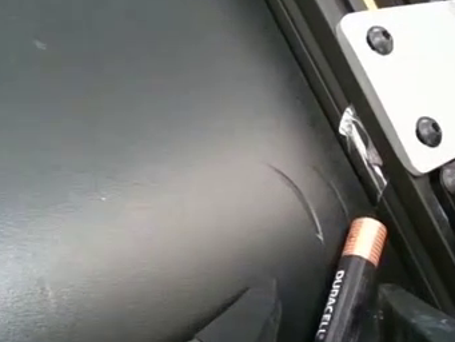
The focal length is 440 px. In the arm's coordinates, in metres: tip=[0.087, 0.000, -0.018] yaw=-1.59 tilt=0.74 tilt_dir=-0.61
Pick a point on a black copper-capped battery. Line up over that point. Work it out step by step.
Black copper-capped battery: at (342, 294)
Spot straight below the gripper: (318, 304)
Gap right in the picture ≈ 0.004 m
Gap up in the picture ≈ 0.002 m
Picture right, in the arm's axes = (cos(yaw), sin(yaw)) = (cos(-1.59), sin(-1.59)) = (-0.019, -1.000)
Picture up, in the arm's axes = (-sin(yaw), cos(yaw)) = (1.000, -0.019)
Move = gap right × picture right + gap up × picture up = 0.004 × (-0.019, -1.000) + 0.002 × (1.000, -0.019) = (0.002, -0.004) m
Target = tip + move = (0.087, 0.000) + (0.002, -0.004) = (0.089, -0.004) m
Distance to move = √(0.002² + (-0.004)²) = 0.004 m
Lined up already (within 0.02 m)? 0.004 < 0.02, so yes
